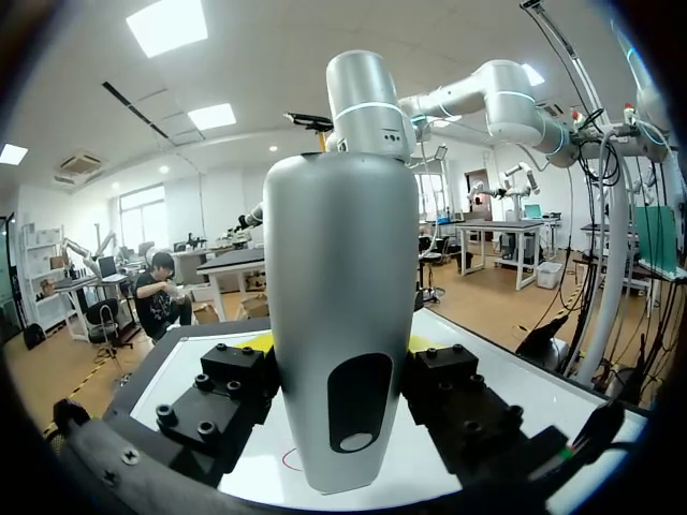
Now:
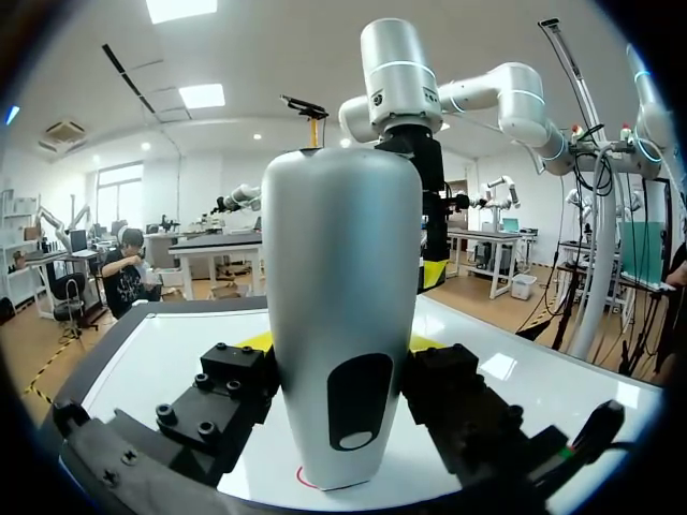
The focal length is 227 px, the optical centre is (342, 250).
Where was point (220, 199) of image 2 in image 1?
[242, 217]
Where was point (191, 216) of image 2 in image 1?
[217, 231]
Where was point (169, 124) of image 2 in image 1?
[183, 147]
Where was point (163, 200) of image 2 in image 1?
[188, 218]
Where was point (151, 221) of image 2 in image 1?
[178, 240]
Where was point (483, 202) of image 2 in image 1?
[502, 191]
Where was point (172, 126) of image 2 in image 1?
[187, 147]
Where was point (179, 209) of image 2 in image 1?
[205, 225]
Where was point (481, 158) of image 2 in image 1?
[498, 145]
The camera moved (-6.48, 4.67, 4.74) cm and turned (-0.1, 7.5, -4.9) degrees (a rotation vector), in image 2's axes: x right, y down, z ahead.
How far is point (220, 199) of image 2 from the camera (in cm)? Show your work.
Same point in image 1: (242, 217)
Lens distortion: too large to triangulate
Estimated depth ≈ 150.7 cm
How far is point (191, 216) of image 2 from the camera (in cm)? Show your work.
Same point in image 1: (217, 231)
Lens distortion: too large to triangulate
Estimated depth ≈ 410.0 cm
